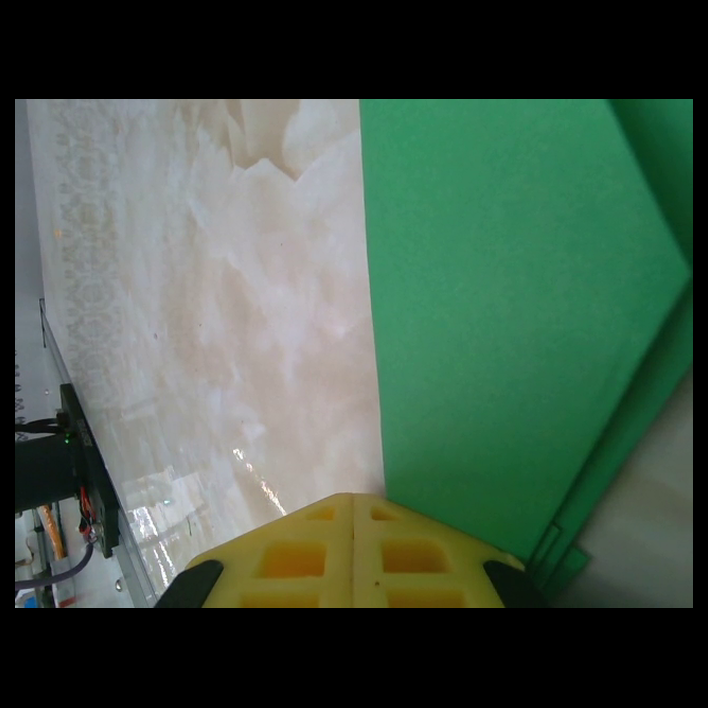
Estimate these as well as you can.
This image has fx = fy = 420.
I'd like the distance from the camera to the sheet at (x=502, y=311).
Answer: ~6.3 cm
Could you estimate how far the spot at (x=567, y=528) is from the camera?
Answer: ~6.2 cm
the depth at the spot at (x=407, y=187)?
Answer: ~7.3 cm
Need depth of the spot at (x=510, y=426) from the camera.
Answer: ~6.5 cm
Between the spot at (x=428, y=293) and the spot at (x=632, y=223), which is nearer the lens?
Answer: The spot at (x=632, y=223)
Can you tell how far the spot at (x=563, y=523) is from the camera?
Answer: ~6.2 cm
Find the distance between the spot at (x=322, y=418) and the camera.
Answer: ~10.4 cm
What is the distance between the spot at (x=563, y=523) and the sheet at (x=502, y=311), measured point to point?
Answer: ~3.3 cm
